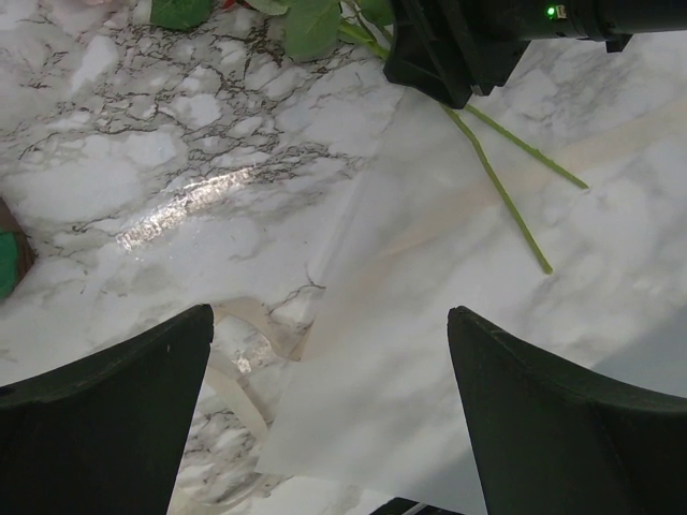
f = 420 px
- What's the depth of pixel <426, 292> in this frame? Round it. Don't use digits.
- Fourteen inches.
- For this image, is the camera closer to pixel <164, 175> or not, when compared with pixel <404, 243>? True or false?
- True.
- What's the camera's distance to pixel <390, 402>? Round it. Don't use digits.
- Fourteen inches.
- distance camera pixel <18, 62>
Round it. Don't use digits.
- Ten inches.
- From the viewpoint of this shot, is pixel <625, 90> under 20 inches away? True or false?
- True.
